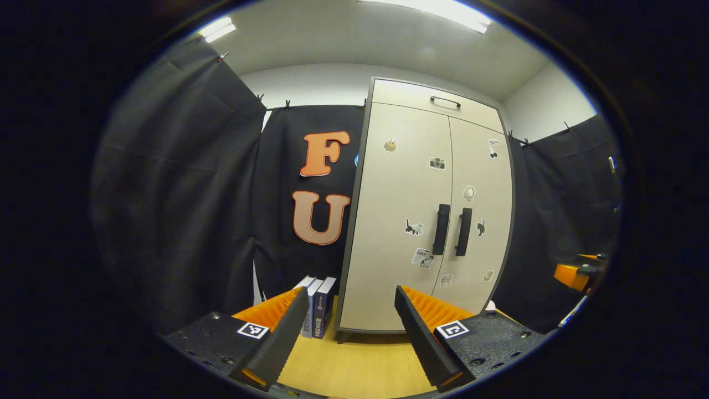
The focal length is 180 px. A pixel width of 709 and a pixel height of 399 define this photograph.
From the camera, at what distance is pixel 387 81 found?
0.49 metres

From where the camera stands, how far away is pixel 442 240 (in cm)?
39.6

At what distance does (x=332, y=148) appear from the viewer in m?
1.01

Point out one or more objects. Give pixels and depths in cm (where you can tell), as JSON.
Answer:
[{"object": "shoe cabinet", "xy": [426, 210], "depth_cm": 43.8}, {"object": "wooden bench", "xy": [354, 366]}]

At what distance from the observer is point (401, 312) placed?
11.8 centimetres

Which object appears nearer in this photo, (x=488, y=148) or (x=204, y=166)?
(x=488, y=148)

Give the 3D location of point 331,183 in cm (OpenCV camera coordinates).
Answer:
(-12.3, -12.5, 100.3)

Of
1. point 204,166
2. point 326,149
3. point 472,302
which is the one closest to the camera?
point 472,302

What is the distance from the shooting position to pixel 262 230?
1.01 m

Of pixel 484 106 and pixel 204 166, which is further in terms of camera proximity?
pixel 204 166

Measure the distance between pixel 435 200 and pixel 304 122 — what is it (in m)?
1.02

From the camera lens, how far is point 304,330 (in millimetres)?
478

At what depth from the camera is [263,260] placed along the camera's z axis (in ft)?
3.30

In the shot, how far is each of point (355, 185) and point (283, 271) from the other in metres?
0.94

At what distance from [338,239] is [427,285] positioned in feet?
2.14

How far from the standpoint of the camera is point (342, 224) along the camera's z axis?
3.306 ft

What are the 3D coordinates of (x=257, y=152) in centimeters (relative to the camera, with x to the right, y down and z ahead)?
(-64.0, -38.6, 101.9)

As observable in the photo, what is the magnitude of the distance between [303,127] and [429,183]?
0.95 metres
